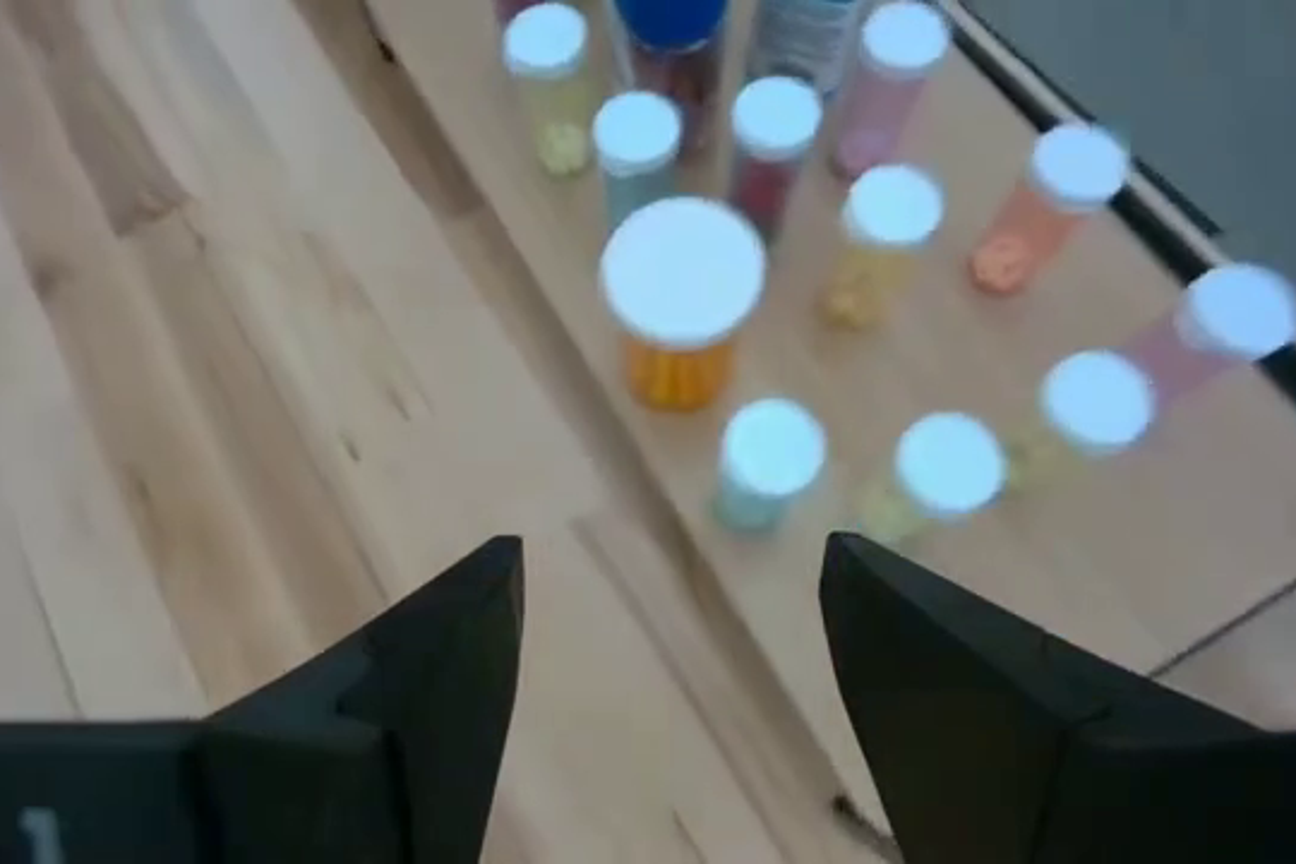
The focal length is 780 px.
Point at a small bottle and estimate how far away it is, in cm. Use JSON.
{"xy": [1069, 183], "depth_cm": 22.3}
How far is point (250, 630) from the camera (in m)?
0.305
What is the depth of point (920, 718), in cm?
7.9
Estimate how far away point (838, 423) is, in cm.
26.8
